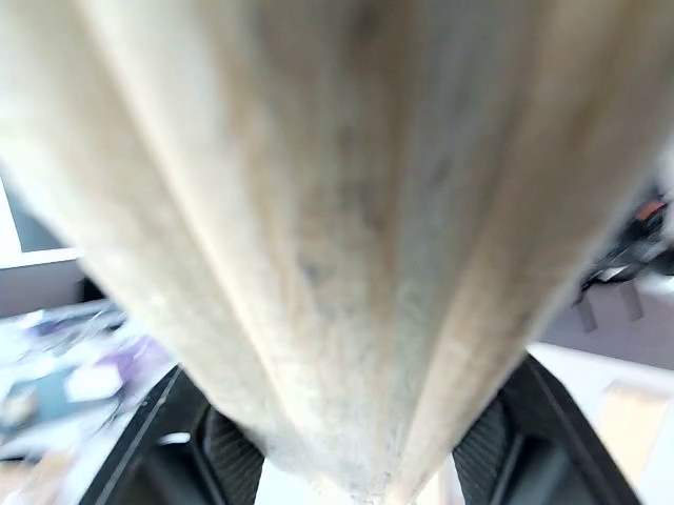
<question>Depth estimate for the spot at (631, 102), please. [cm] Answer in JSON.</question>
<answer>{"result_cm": 2.7}</answer>
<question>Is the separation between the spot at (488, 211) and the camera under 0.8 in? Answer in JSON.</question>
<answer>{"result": false}</answer>
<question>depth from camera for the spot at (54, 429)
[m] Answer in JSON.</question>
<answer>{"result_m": 0.613}</answer>
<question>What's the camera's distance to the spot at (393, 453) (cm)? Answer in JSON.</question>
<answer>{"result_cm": 6.6}</answer>
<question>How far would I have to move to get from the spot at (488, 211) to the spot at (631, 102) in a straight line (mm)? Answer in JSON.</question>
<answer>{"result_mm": 14}</answer>
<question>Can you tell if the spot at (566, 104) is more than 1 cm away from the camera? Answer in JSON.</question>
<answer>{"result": true}</answer>
